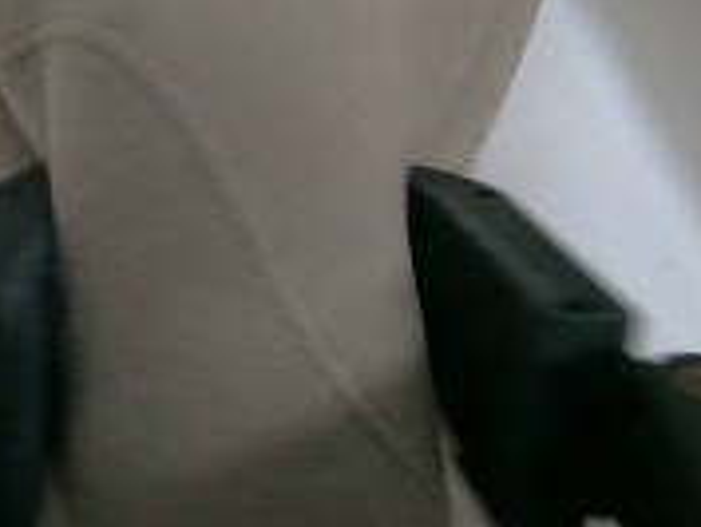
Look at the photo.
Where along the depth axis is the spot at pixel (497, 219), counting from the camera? ~9.2 cm
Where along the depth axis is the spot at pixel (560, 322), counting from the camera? ~7.8 cm
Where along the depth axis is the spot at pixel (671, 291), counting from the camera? ~17.4 cm
